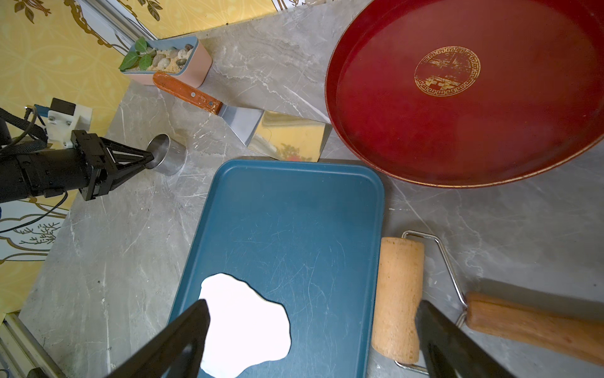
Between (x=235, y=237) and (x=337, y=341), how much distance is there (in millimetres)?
182

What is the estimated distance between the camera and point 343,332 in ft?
0.74

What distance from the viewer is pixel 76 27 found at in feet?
1.76

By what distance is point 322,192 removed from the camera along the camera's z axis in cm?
28.1

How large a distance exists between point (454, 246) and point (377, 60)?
0.25 m

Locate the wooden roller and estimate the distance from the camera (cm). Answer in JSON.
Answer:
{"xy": [397, 294], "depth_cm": 18.9}

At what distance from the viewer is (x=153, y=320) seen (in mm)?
332

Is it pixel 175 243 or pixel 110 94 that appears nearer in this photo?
pixel 175 243

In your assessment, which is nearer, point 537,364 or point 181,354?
point 181,354

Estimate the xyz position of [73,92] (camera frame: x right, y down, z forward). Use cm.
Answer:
(-60.5, -23.4, 54.7)

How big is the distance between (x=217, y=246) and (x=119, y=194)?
12.82 inches

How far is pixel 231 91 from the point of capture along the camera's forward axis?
0.42 meters

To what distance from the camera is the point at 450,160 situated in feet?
0.77

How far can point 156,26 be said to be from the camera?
59.4 cm

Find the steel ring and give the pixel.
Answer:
(168, 155)

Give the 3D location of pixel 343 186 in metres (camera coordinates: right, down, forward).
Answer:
(0.046, -0.005, 0.272)

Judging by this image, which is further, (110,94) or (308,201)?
(110,94)

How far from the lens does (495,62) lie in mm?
247

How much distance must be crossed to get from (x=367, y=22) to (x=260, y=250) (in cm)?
34.9
